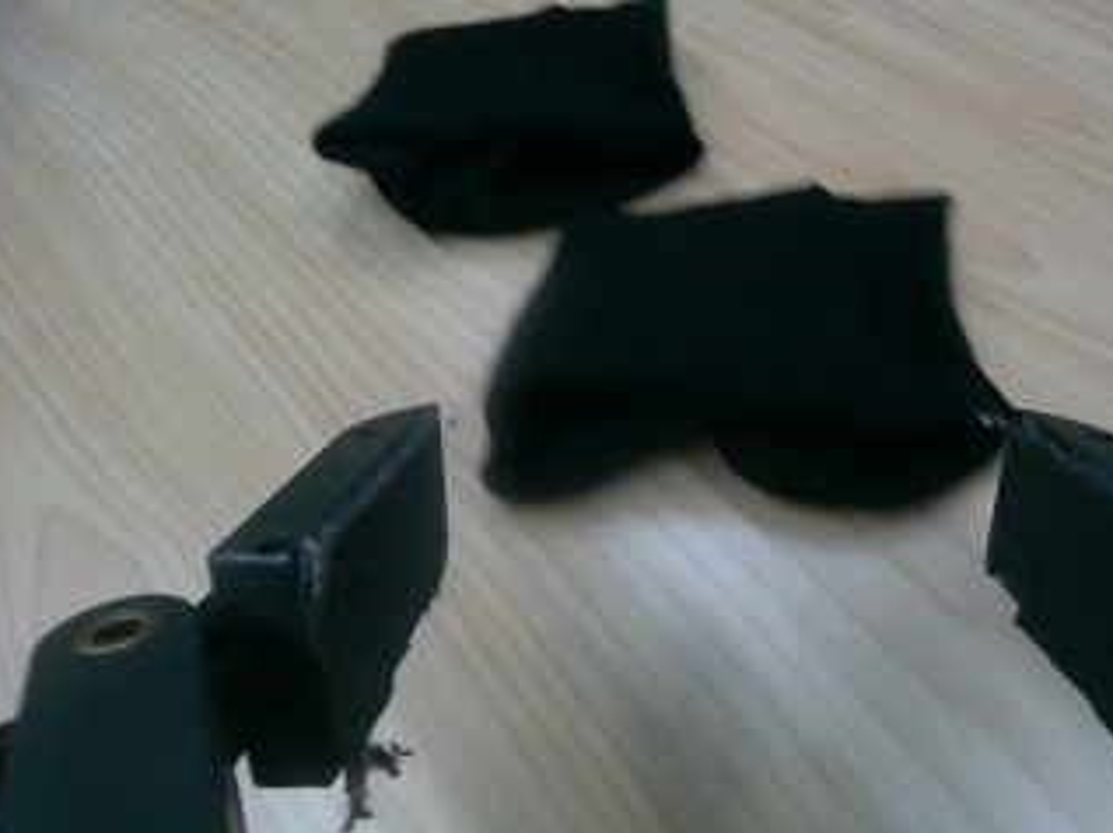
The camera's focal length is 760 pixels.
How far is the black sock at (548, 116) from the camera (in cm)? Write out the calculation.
Physical size ≈ 9.5 cm
Endpoints: (325, 156), (680, 93)
Size in pixels = √((680 − 325)² + (156 − 93)²) = 361 px
Distance from the camera = focal length × physical size ÷ size in pixels = 760 × 9.5 ÷ 361 = 20.0 cm
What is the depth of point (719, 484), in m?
0.167
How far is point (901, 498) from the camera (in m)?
0.161
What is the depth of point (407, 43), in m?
0.235
